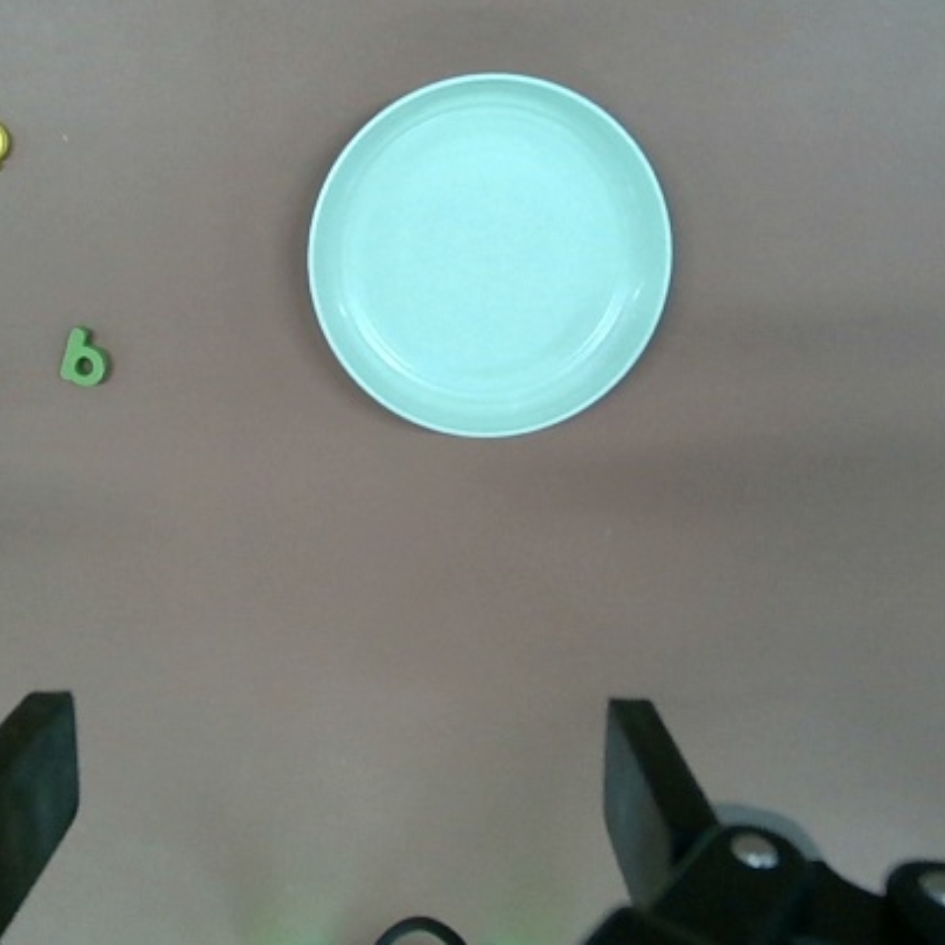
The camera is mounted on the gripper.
Question: How far should you strafe to line up with the blue plate at 492,229?
(A) right 0.061 m (B) left 0.061 m
Answer: A

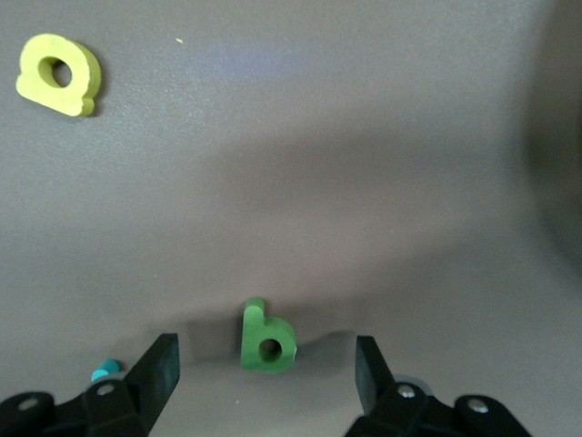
Question: How far should you strafe to line up with the yellow looped letter?
(A) left 0.082 m (B) right 0.082 m
Answer: A

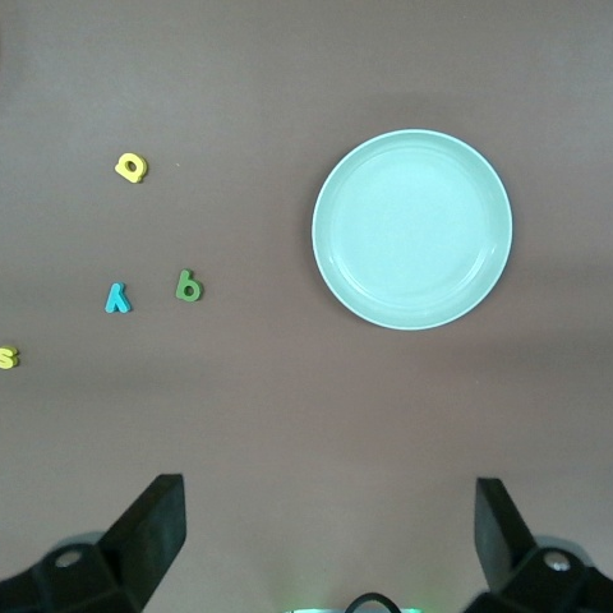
Question: How far should you strafe to line up with the blue plate at 413,211?
(A) left 0.061 m (B) right 0.061 m
Answer: B

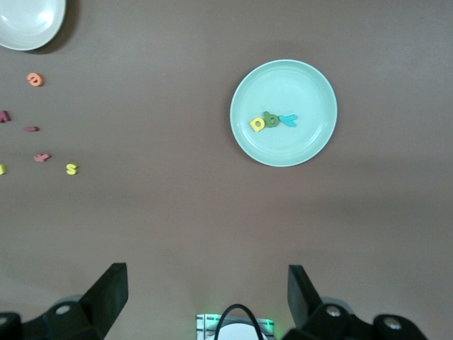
Question: How far should you strafe to line up with the blue plate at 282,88?
(A) left 0.117 m (B) right 0.117 m
Answer: B

